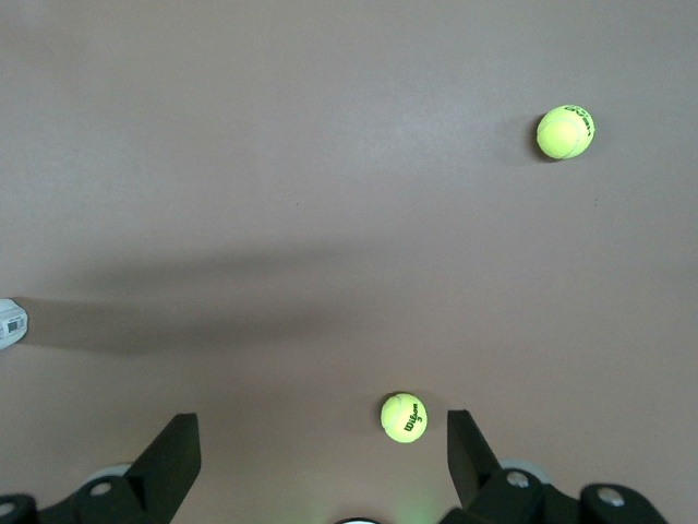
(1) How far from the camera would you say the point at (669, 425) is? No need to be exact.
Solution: 65 cm.
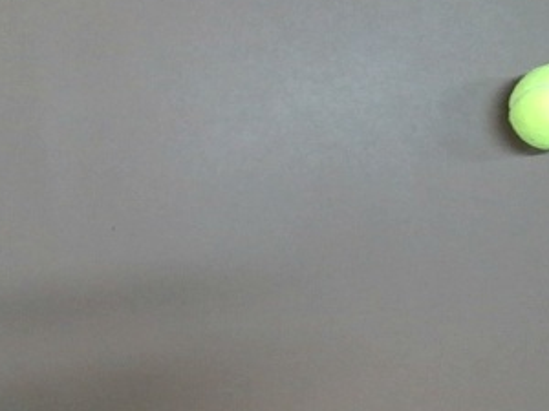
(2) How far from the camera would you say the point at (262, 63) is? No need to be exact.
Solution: 60 cm.
